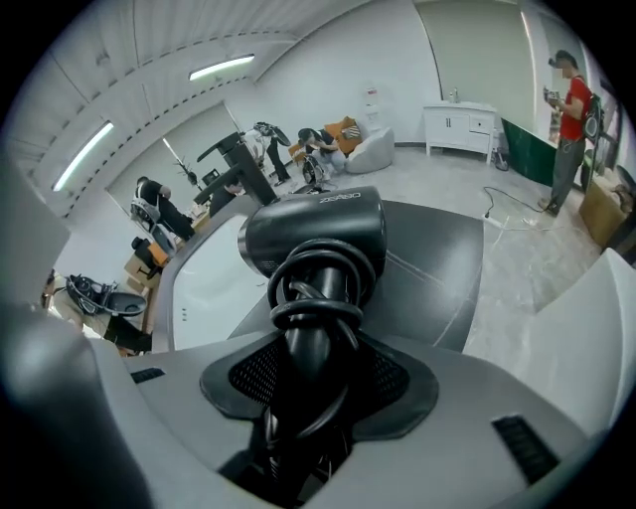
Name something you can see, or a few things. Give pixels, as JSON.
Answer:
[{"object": "hair dryer", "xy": [312, 234]}, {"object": "cord", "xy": [319, 297]}]

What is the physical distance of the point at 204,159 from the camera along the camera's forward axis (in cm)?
270.0

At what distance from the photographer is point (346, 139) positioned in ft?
7.399

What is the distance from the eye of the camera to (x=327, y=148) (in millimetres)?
1772

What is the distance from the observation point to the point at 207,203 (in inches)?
117.33

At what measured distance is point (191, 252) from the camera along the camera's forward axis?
0.398 metres

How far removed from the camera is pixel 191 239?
0.476 metres

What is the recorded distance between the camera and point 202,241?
1.355 feet
